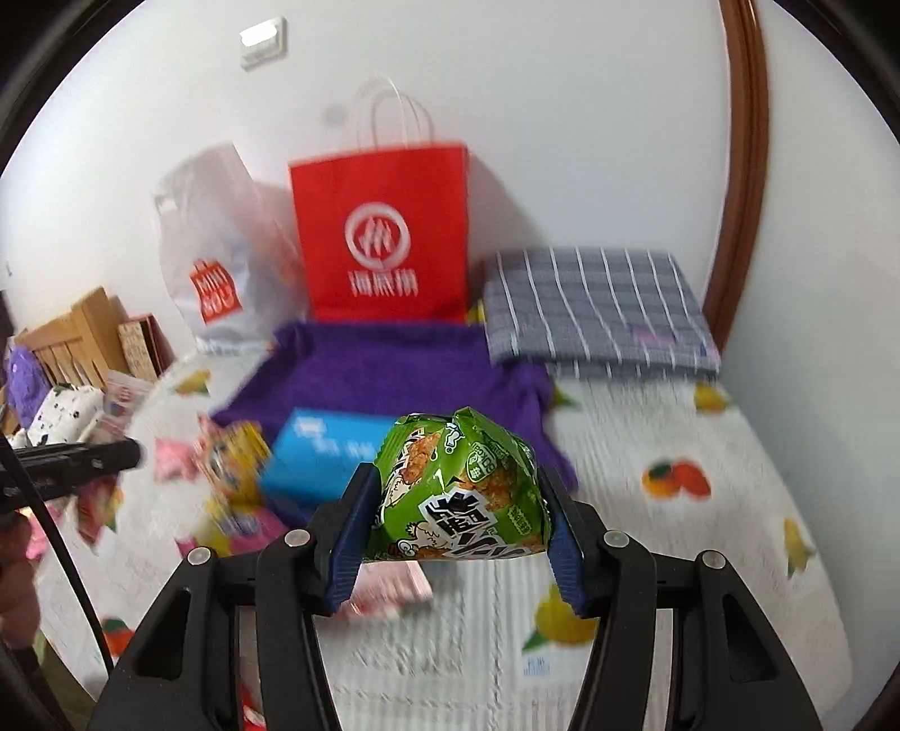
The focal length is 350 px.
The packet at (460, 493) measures 4.5 cm across.
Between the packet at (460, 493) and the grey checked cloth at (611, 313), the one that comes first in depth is the packet.
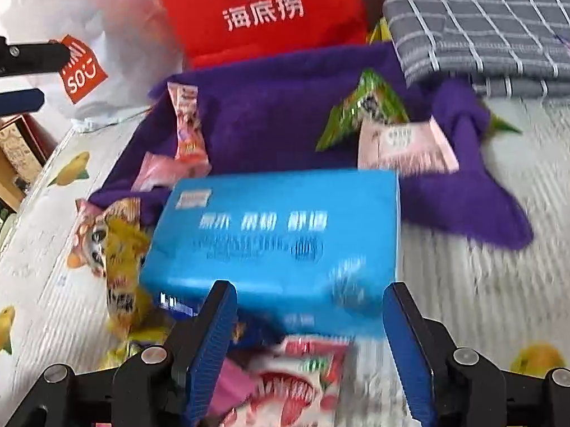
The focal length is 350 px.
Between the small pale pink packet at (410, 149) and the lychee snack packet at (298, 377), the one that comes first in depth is the lychee snack packet.
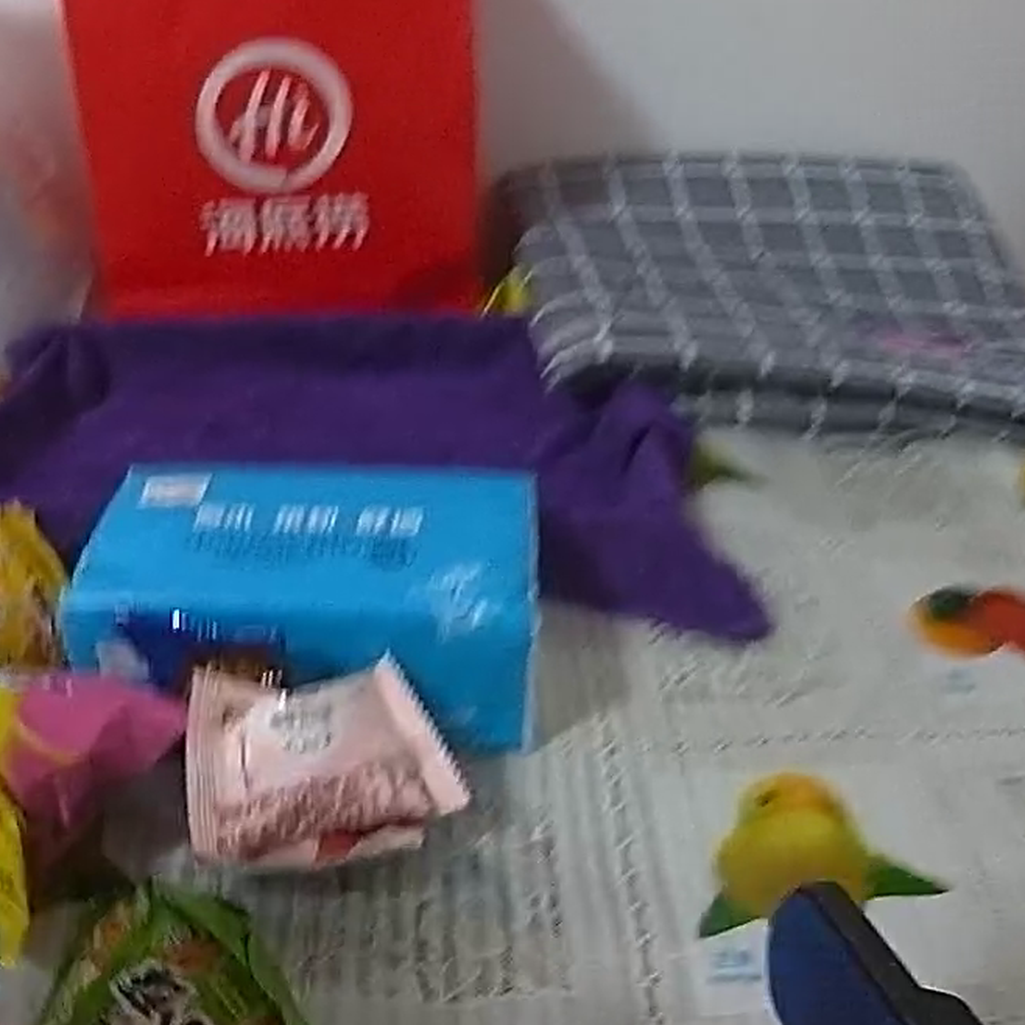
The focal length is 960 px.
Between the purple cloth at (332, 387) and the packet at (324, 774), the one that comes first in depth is the packet.
